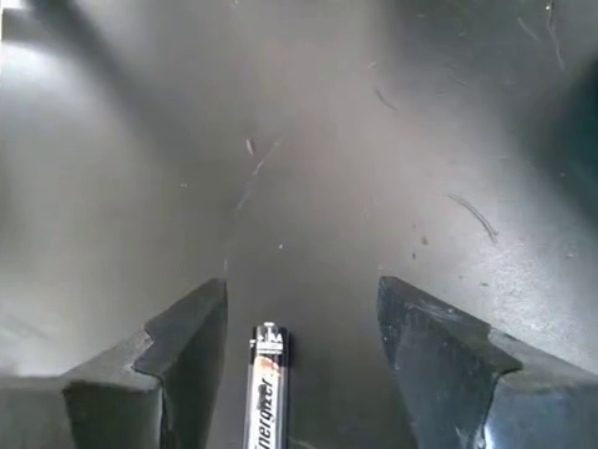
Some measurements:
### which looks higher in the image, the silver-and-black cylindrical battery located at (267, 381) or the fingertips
The fingertips.

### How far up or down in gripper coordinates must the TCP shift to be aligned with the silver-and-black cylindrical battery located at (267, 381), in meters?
0.048 m down.

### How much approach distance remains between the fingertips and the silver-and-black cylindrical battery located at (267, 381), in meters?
0.022 m.

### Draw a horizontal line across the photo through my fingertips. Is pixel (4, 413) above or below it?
Below.

